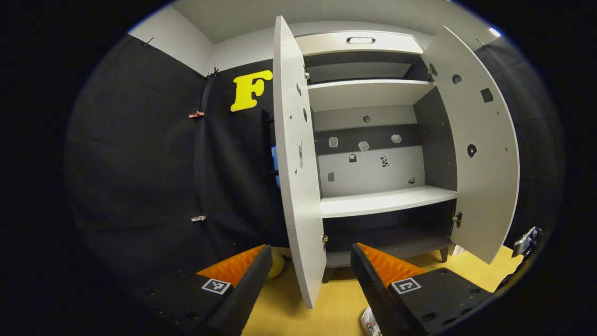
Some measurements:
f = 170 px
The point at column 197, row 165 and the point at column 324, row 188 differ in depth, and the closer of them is the point at column 324, row 188.
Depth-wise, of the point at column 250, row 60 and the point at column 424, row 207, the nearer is the point at column 424, row 207.
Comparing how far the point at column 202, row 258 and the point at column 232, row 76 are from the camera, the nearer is the point at column 202, row 258.
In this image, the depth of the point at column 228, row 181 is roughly 37 inches.
